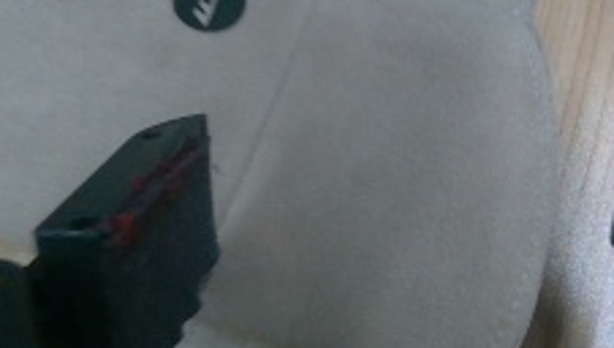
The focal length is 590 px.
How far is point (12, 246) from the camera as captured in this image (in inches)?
4.87

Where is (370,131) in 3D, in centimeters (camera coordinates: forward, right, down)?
(12.7, 1.4, -0.9)

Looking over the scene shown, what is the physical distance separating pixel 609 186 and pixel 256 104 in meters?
0.078

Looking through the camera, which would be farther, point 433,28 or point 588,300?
point 433,28

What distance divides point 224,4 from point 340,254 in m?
0.070

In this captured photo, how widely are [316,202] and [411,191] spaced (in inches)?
0.90

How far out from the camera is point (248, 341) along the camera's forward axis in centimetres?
12.3

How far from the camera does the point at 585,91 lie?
0.428 feet

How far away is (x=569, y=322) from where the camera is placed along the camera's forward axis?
0.113m

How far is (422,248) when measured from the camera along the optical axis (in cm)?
11.5

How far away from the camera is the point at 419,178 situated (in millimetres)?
114

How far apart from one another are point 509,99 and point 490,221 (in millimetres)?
29

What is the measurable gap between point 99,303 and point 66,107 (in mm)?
71

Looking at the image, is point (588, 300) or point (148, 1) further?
point (148, 1)

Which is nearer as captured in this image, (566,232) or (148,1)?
(566,232)

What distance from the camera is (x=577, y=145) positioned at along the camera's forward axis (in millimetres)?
126

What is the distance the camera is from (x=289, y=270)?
0.123 m

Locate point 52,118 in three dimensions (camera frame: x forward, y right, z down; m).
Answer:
(0.127, -0.053, -0.012)

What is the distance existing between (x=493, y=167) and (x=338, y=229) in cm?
3.5

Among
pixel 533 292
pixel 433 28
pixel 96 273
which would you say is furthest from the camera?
pixel 433 28

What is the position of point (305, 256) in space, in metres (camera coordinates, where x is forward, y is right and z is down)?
(0.124, 0.000, 0.017)

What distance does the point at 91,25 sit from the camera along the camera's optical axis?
5.48 inches

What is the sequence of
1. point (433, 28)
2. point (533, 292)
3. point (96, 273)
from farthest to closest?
point (433, 28) > point (533, 292) > point (96, 273)
